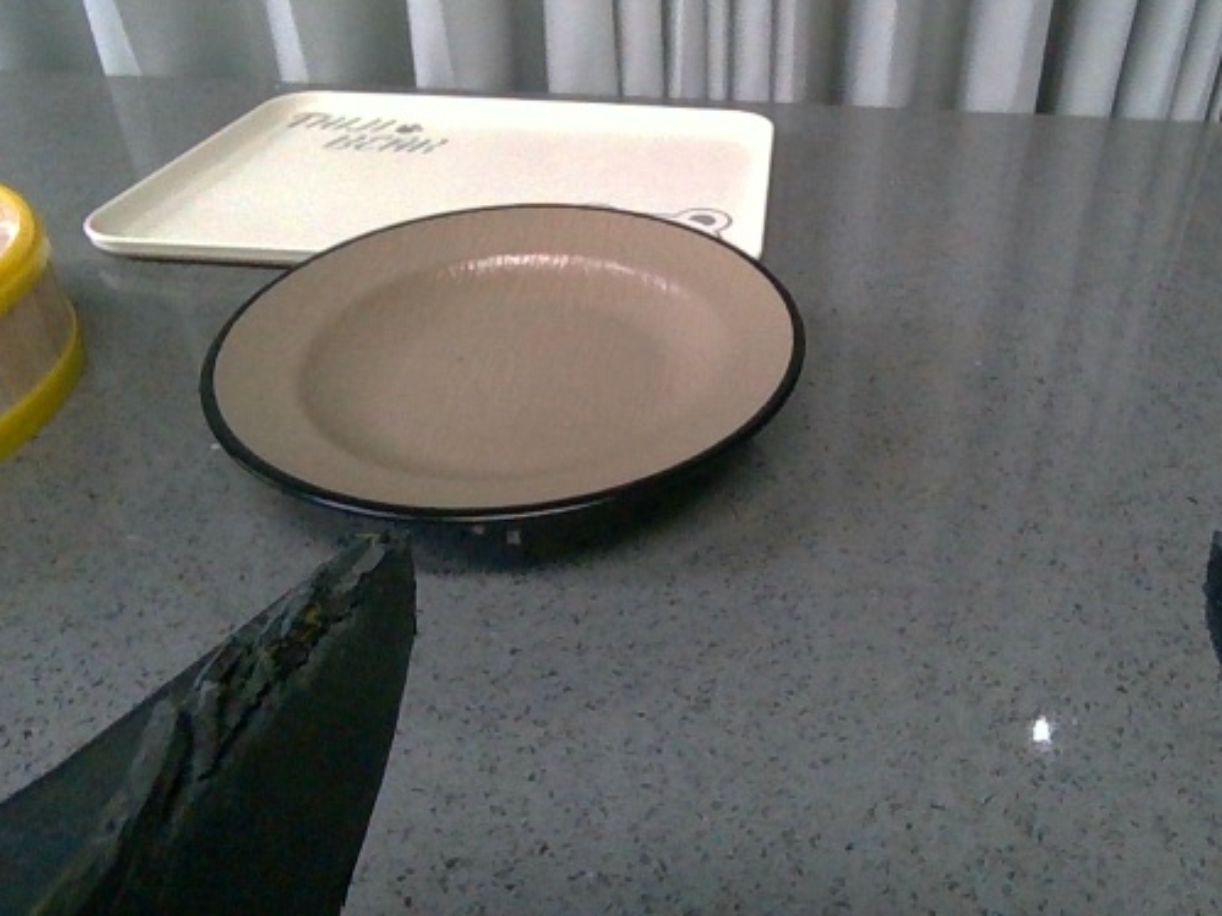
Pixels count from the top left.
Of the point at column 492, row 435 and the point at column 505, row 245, the point at column 492, row 435 is lower.
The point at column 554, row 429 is 19 millimetres above the table.
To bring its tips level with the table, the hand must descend 168 millimetres.
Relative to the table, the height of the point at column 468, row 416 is 20 millimetres.
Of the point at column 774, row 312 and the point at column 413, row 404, the point at column 774, row 312 is higher.
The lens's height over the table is 238 millimetres.
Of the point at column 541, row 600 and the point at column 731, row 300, the point at column 731, row 300 is higher.
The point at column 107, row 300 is 0 millimetres above the table.
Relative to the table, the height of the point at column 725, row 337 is 36 millimetres.
